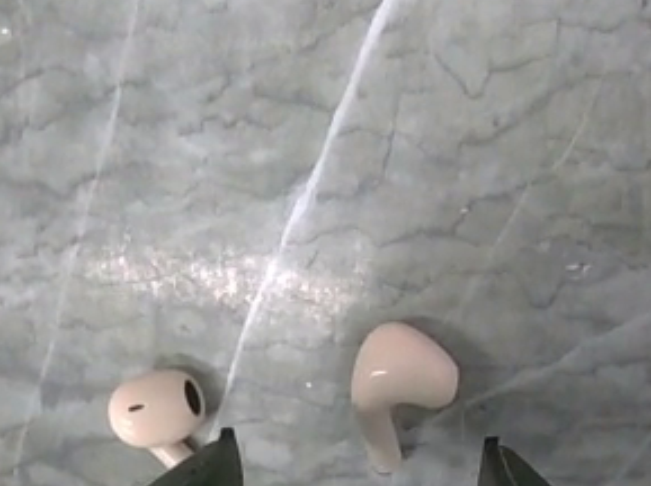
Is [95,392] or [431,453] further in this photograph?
[95,392]

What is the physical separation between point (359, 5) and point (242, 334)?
6.5 cm

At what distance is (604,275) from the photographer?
0.485ft

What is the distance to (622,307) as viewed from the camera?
0.485 ft

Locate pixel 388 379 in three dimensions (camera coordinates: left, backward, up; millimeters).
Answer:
(-12, -159, -25)

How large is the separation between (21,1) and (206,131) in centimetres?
4.2

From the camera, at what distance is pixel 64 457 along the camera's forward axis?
19.9cm

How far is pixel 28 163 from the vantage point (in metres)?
0.182

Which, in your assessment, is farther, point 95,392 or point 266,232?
point 95,392

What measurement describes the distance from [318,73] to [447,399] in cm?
6.2

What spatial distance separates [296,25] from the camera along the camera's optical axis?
6.16 inches

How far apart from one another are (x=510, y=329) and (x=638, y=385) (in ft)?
0.080

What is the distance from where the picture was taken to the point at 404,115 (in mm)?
153

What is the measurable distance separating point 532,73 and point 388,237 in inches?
1.47

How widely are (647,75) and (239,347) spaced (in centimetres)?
9.0

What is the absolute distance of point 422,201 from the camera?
15.6 cm

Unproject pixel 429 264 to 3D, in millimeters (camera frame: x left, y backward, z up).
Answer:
(-19, -158, -4)

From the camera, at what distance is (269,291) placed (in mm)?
171

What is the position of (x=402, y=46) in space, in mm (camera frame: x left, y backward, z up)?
(-13, -151, 32)

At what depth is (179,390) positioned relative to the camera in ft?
0.574
